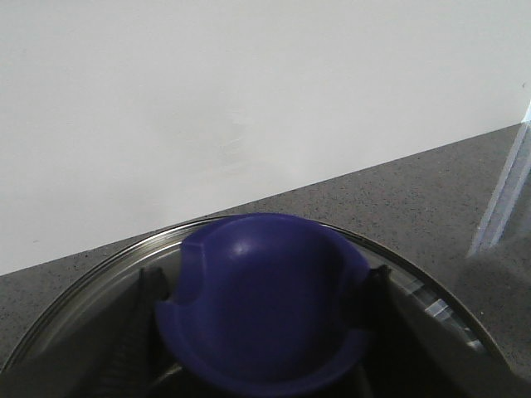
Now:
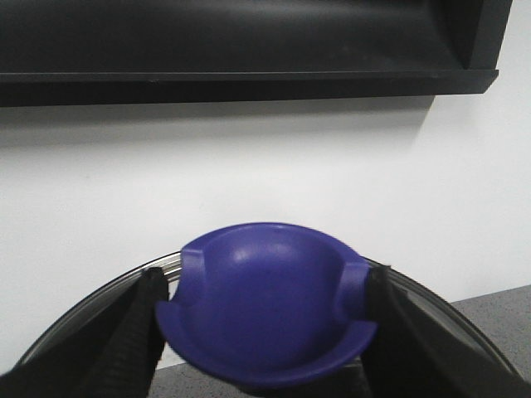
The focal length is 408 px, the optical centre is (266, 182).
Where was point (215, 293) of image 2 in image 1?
moved
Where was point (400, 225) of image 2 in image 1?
[312, 76]
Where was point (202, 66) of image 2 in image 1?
out of view
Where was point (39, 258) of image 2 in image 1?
out of view
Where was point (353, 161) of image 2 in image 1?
out of view
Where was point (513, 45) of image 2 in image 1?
out of view
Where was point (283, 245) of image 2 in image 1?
moved
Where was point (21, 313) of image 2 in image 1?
out of view
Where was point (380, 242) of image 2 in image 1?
[289, 99]
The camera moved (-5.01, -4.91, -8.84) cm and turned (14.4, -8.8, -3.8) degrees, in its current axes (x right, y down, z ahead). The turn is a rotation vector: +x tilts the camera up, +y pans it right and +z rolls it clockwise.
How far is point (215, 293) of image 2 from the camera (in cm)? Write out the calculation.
Same point in image 1: it moved, so can't triangulate
Depth ~ 11.9 cm
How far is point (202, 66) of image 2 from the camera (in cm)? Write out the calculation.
Same point in image 1: out of view, so can't triangulate
Depth ~ 31.1 cm
